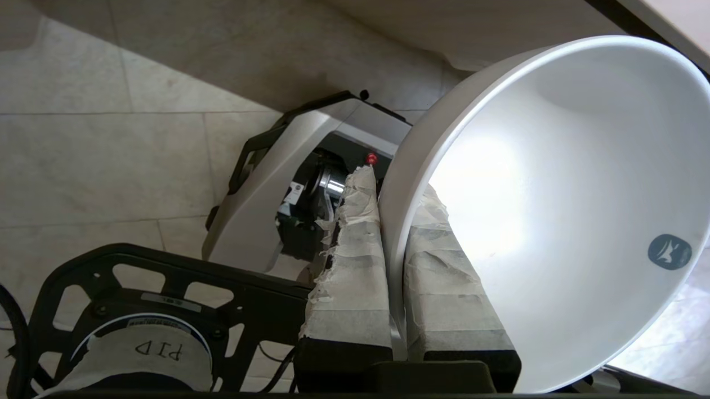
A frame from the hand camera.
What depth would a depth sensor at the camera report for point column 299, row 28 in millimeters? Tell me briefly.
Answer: Measured from the camera, point column 299, row 28 is 995 millimeters away.
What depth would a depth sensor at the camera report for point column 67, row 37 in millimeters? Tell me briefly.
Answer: Measured from the camera, point column 67, row 37 is 903 millimeters away.
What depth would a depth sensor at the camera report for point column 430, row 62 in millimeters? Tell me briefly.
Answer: Measured from the camera, point column 430, row 62 is 1098 millimeters away.
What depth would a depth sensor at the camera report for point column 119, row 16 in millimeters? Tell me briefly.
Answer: Measured from the camera, point column 119, row 16 is 906 millimeters away.
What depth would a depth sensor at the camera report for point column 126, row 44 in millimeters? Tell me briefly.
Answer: Measured from the camera, point column 126, row 44 is 934 millimeters away.
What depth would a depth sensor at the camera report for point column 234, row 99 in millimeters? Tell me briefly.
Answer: Measured from the camera, point column 234, row 99 is 1039 millimeters away.
